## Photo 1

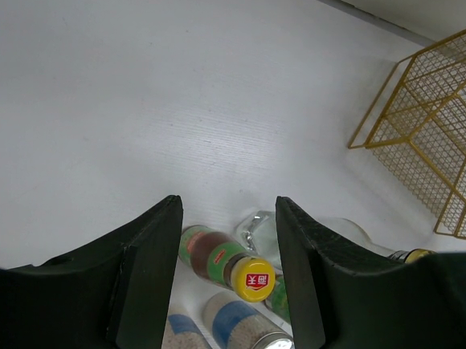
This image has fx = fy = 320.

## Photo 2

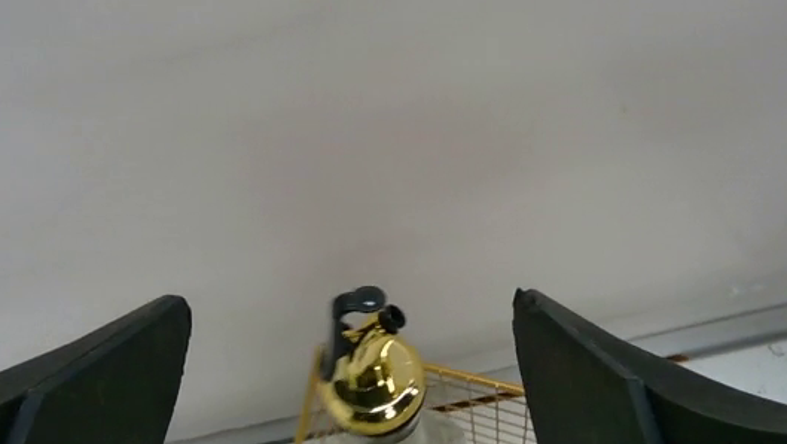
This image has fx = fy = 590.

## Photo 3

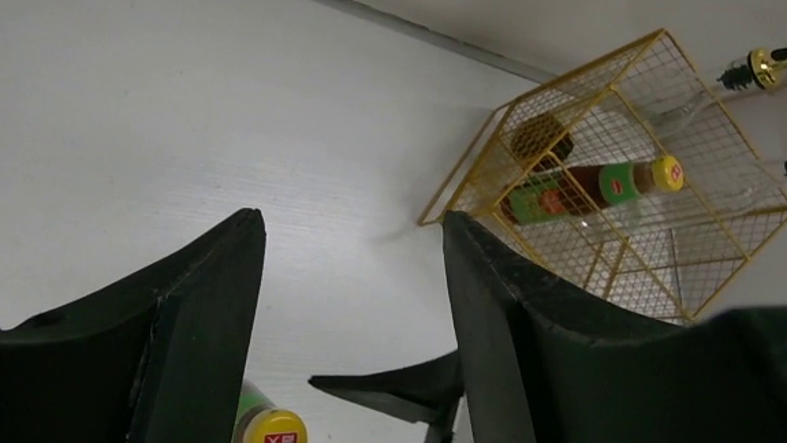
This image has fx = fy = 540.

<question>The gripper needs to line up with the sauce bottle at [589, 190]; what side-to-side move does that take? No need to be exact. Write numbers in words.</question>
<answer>Right nine inches</answer>
